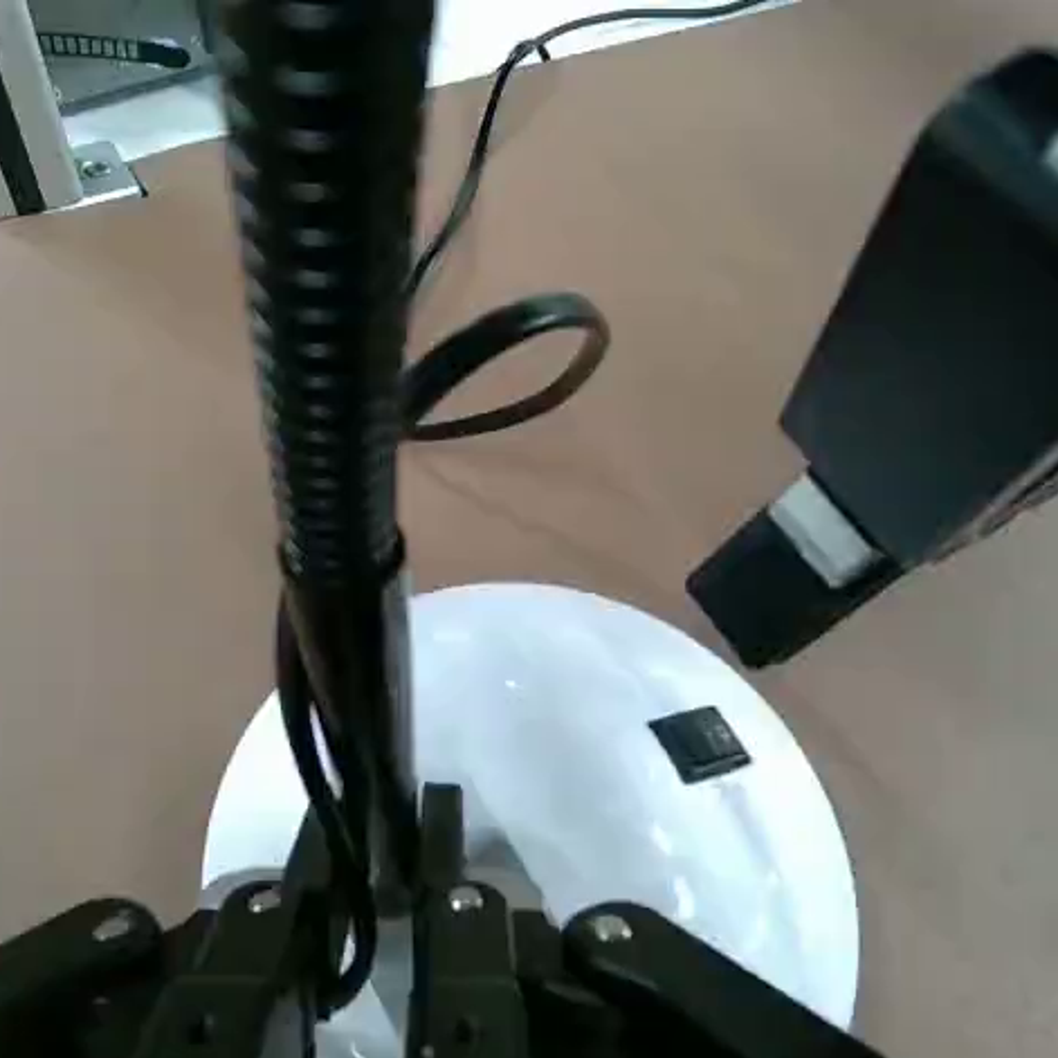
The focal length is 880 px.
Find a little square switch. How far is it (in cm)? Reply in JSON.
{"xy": [690, 740], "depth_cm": 20.0}
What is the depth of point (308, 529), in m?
0.08
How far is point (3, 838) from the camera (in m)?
0.20
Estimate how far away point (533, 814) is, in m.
0.19
